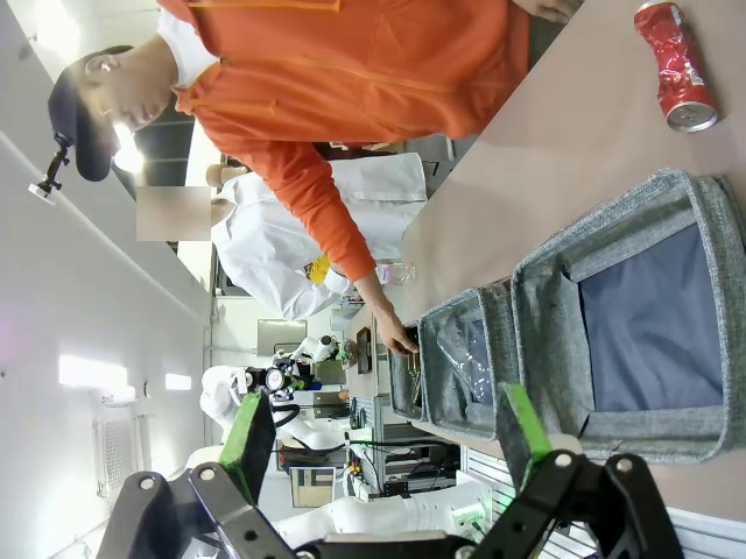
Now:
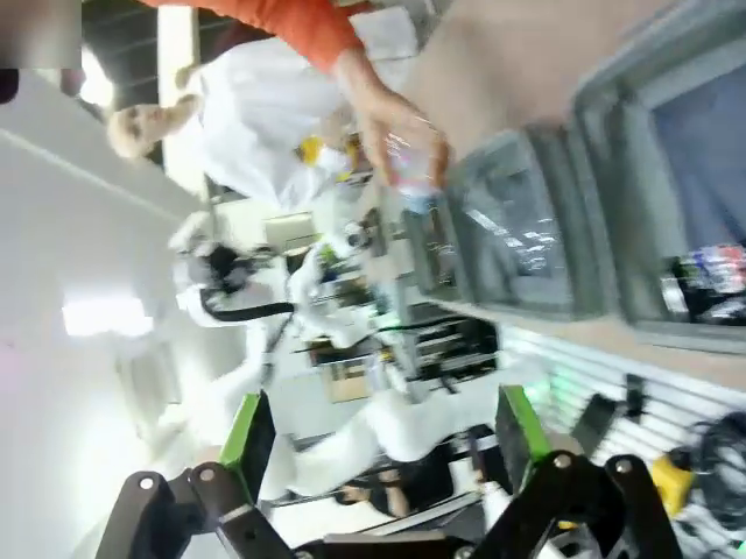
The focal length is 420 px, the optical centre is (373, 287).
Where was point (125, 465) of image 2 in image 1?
[81, 519]
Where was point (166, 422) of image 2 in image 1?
hidden
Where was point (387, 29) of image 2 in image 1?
[402, 172]
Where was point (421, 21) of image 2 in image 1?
[434, 168]
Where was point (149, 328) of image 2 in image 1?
[131, 398]
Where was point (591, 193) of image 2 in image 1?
[521, 344]
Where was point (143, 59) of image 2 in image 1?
[175, 138]
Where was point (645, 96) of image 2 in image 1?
[574, 270]
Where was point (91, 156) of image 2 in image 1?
[111, 220]
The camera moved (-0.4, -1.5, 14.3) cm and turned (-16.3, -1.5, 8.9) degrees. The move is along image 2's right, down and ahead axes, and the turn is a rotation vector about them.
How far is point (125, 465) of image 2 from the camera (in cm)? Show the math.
Same point in image 1: (81, 519)
Lens distortion: too large to triangulate
Estimated depth ≈ 207.2 cm
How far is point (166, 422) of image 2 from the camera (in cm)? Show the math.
Same point in image 1: hidden, so can't triangulate
Estimated depth ≈ 279.7 cm
